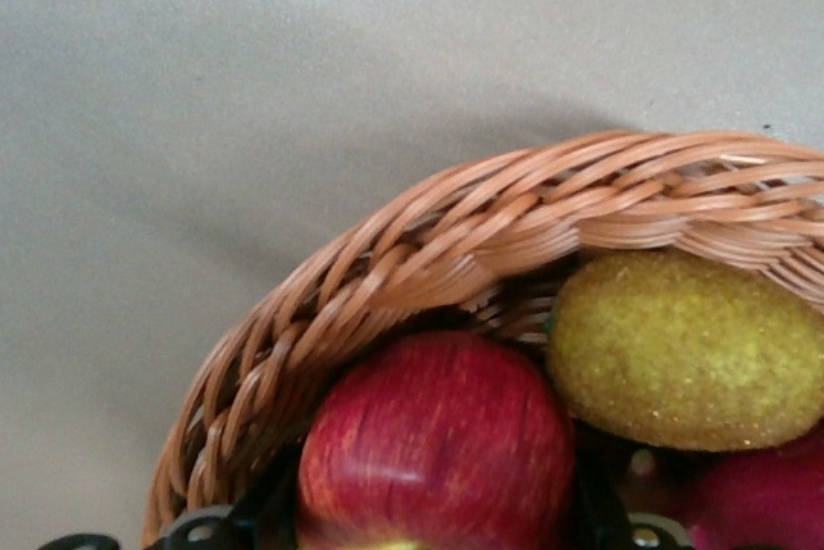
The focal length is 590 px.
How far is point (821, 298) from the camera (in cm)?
15.0
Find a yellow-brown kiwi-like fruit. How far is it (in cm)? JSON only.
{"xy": [690, 349], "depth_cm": 12.7}
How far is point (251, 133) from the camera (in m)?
0.18
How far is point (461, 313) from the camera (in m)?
0.17
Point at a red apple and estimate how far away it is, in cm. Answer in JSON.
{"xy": [435, 462], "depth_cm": 11.8}
